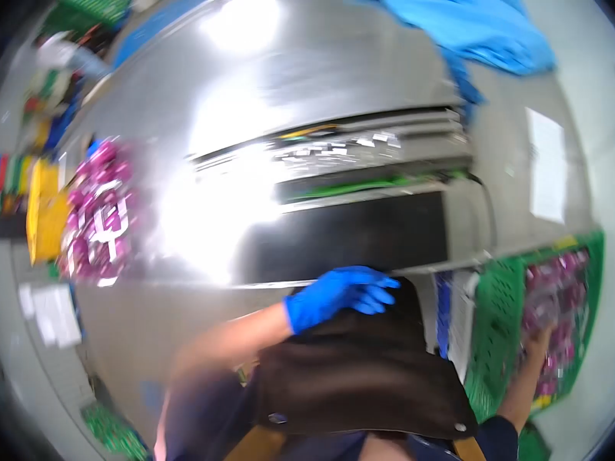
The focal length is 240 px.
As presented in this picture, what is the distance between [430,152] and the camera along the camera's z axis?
303 millimetres

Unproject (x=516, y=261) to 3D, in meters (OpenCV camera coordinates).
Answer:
(0.457, 0.072, 0.363)

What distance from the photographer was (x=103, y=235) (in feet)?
1.935

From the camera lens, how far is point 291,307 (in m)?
0.315

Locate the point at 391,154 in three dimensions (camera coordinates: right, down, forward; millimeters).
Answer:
(121, -111, 317)

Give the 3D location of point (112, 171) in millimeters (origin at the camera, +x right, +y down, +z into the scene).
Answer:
(-676, -198, 593)

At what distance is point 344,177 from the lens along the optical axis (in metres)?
0.353

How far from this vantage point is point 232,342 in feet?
0.983

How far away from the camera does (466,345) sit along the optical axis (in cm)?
65.5

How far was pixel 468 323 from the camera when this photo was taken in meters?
0.652

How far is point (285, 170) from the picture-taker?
36.9 centimetres

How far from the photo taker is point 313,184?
37.2cm
